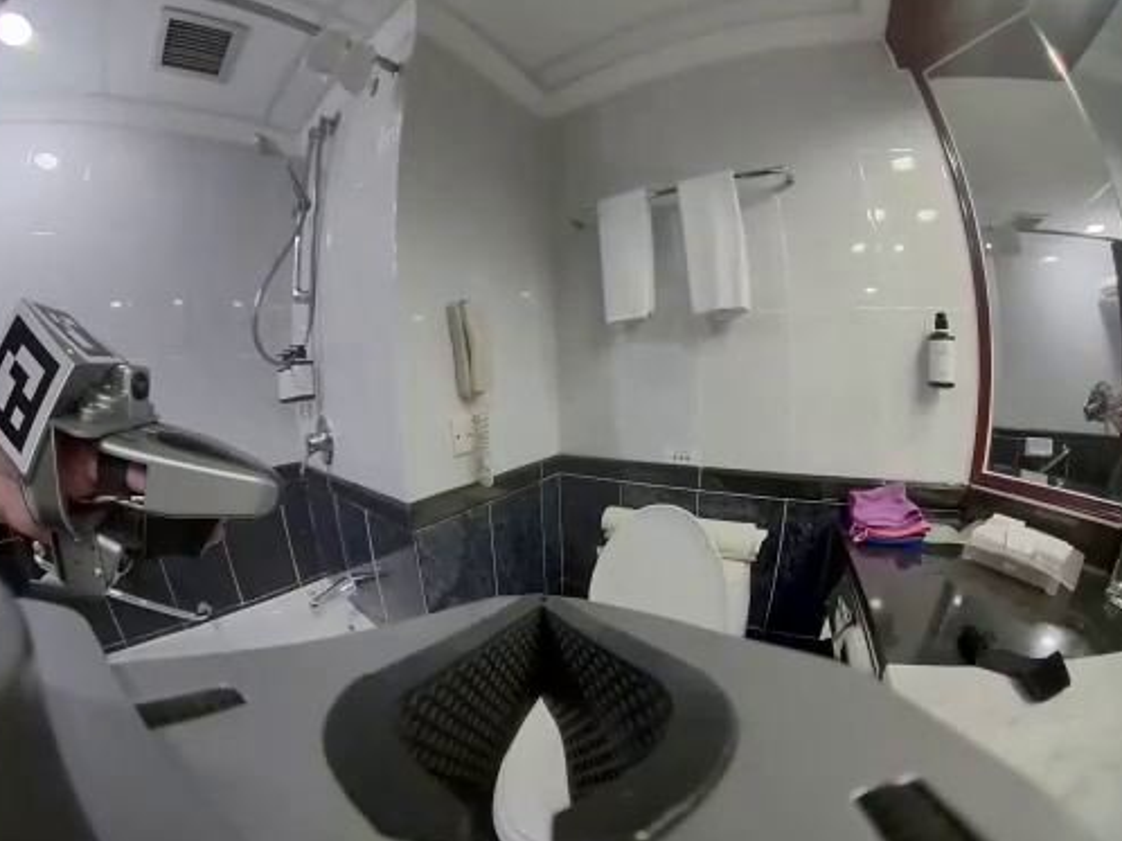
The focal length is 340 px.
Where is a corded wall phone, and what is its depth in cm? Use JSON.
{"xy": [465, 325], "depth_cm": 72.0}
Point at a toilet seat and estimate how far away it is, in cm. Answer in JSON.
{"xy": [661, 564], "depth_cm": 74.6}
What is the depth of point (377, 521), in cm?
77.1
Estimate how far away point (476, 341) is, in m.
0.731
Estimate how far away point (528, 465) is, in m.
0.994
